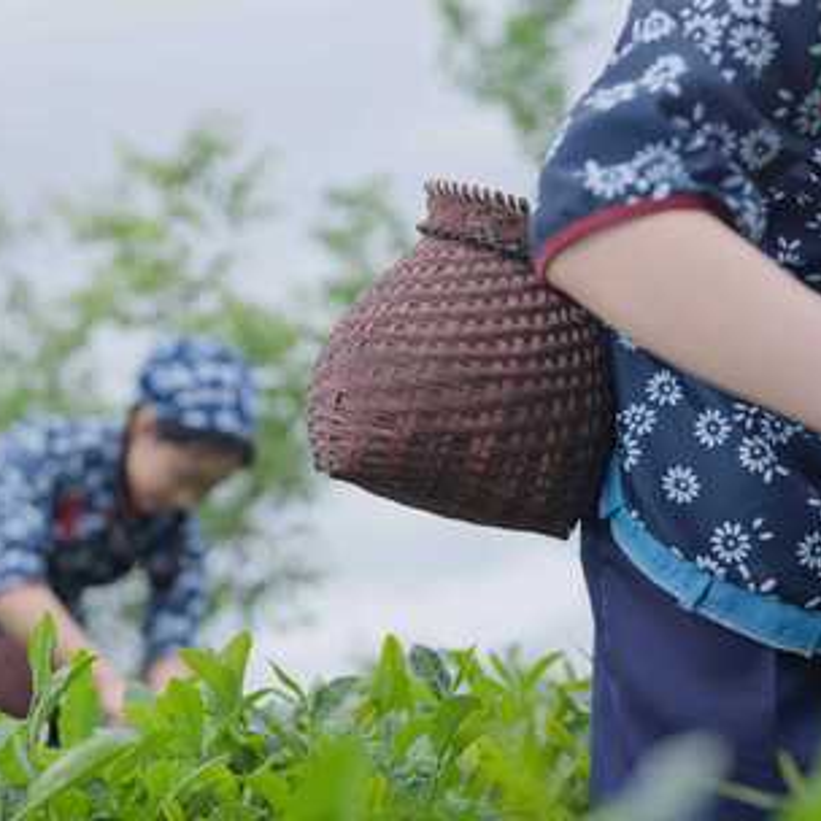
Input: For my lab report, what is the width of the woven rattan container at (468, 379)?
Output: ~19 cm
Input: Estimate the distance from the camera to the woven rattan container at (468, 379).
Output: ~205 cm
